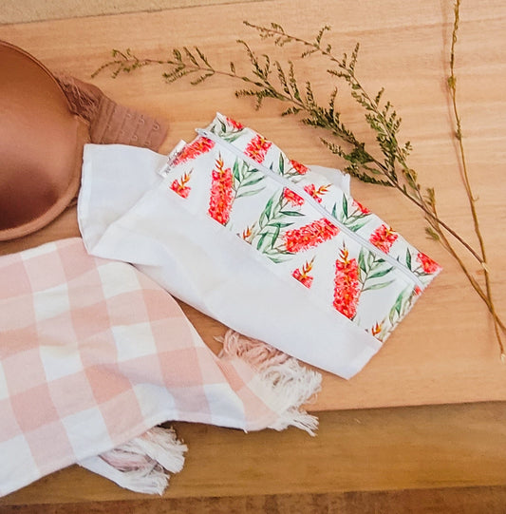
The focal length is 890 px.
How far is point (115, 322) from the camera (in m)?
0.939
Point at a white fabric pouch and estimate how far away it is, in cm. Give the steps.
Position in the image: (255, 242)
Endpoints: (84, 165), (409, 308)
Span in the image = √((409 - 84)² + (308 - 165)²) = 355 px
Physical span ≈ 38.3 cm
Depth = focal length · physical span / span in the image = 890 · 38.3 / 355 = 96.0 cm
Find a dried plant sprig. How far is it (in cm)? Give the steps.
Position in the image: (332, 122)
Endpoints: (113, 50), (503, 324)
Span in the image = √((503 - 113)² + (324 - 50)²) = 477 px
Physical span ≈ 52.9 cm
Depth = focal length · physical span / span in the image = 890 · 52.9 / 477 = 98.7 cm
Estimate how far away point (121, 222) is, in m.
0.966
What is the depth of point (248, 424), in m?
0.938
